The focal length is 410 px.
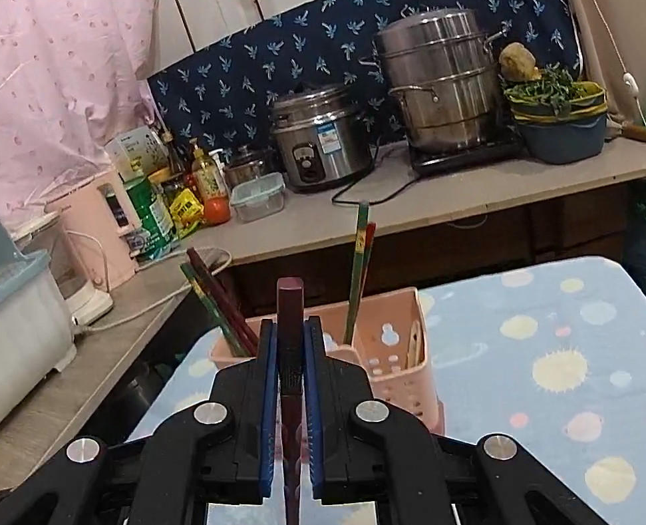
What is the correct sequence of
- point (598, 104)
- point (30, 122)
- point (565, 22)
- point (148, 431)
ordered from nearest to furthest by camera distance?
point (148, 431)
point (598, 104)
point (30, 122)
point (565, 22)

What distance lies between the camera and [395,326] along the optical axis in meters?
0.367

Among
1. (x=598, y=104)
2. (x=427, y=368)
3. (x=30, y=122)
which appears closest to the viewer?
(x=427, y=368)

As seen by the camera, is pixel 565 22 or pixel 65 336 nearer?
pixel 65 336

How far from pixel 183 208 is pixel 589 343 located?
108.4 centimetres

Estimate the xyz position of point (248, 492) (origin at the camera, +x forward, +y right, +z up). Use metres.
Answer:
(0.065, -0.012, -0.042)

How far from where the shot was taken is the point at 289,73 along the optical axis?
3.995 ft

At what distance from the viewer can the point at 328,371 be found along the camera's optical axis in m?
0.093

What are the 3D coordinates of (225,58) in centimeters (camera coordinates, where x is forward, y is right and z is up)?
(121.9, -31.8, 67.4)

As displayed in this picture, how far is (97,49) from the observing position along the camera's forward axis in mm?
1011

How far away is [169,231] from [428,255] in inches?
25.97

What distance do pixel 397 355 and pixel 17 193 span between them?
0.904 m

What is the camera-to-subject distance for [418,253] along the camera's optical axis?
35.24 inches

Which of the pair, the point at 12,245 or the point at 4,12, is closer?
the point at 12,245

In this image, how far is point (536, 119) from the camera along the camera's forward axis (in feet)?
2.410

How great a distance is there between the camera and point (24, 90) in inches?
30.39

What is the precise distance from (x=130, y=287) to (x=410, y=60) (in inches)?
31.31

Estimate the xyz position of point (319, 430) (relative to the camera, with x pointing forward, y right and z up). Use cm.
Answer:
(7.5, 0.0, -3.2)

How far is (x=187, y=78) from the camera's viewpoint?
1.274 metres

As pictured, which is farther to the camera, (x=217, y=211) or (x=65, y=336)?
(x=217, y=211)

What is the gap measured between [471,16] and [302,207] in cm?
62.7

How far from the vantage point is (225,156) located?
4.696 feet

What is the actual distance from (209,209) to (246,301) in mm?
275
